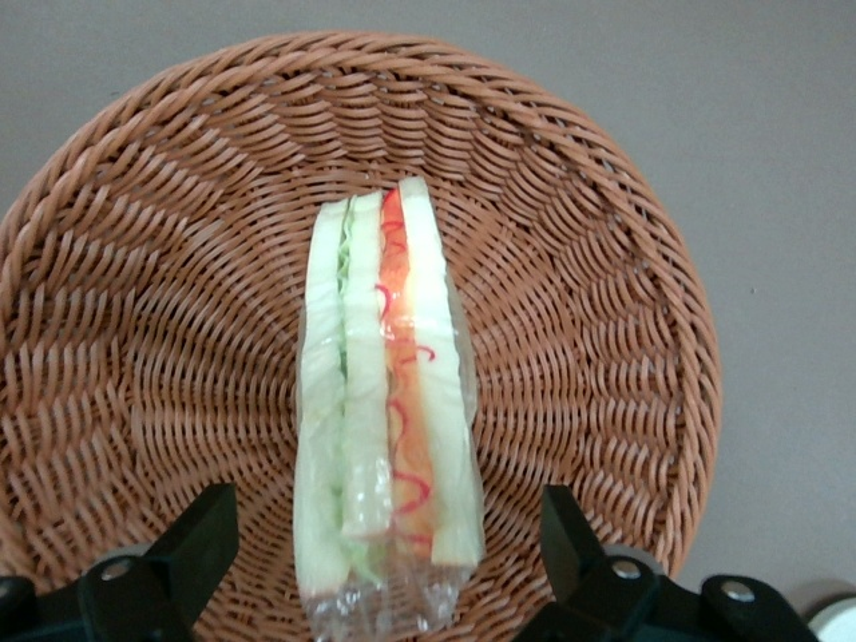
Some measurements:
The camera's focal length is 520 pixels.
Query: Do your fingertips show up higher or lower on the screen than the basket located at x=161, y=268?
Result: Lower
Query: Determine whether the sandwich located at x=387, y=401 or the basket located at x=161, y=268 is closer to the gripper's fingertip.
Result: Nearer: the sandwich
